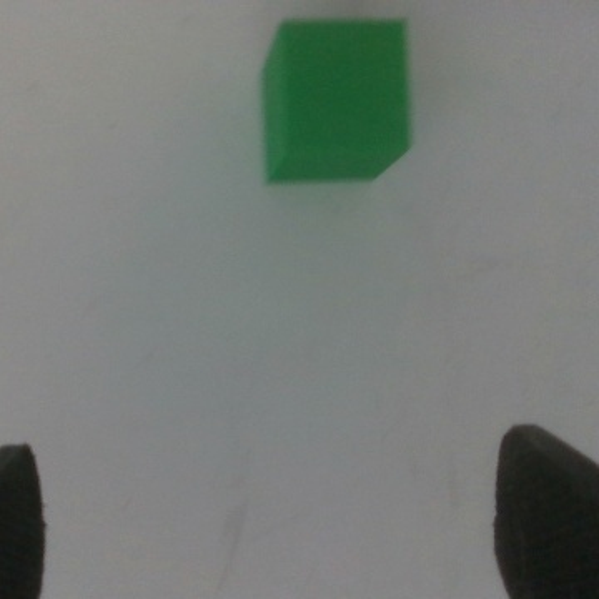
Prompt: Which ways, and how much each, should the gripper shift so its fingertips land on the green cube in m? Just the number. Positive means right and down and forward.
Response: (+0.028, -0.046, +0.200)

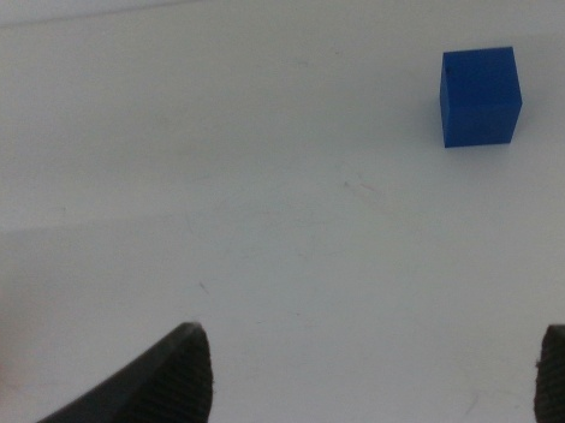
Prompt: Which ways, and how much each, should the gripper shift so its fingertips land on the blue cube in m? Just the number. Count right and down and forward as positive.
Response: (+0.089, -0.020, +0.291)

